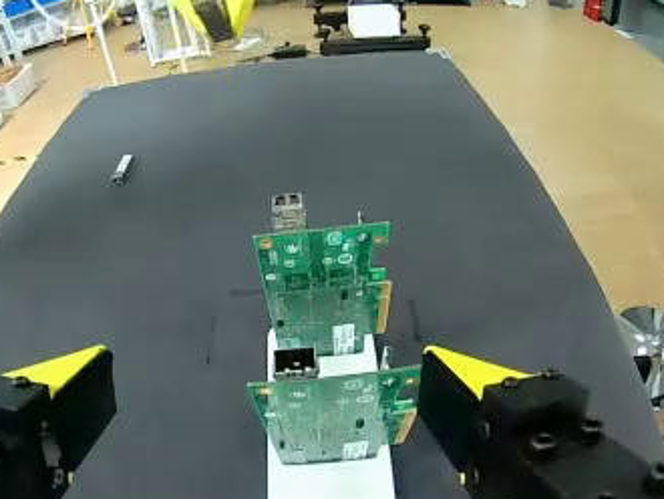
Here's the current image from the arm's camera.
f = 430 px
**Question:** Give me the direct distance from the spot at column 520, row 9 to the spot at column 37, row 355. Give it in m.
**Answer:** I get 4.182 m.

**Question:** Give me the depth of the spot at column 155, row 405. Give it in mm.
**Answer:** 282 mm.

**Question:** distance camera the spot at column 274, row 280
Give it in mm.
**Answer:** Depth: 217 mm.

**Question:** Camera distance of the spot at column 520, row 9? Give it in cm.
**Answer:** I'd estimate 317.5 cm.

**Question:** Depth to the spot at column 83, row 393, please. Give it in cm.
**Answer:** 7.9 cm.

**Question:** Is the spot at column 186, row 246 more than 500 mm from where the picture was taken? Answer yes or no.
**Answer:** No

